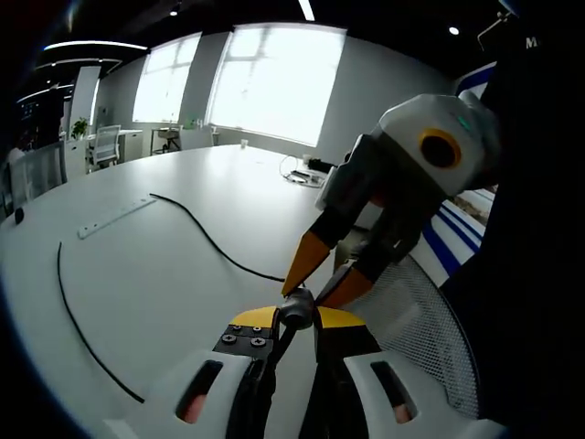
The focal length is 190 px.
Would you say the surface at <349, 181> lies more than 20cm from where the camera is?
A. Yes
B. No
B
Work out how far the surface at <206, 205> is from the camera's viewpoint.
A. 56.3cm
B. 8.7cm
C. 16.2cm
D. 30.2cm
A
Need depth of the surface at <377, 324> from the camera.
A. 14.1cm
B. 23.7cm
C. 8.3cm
B
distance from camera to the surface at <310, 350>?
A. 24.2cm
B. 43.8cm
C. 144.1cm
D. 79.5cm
A
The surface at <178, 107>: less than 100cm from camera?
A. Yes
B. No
B
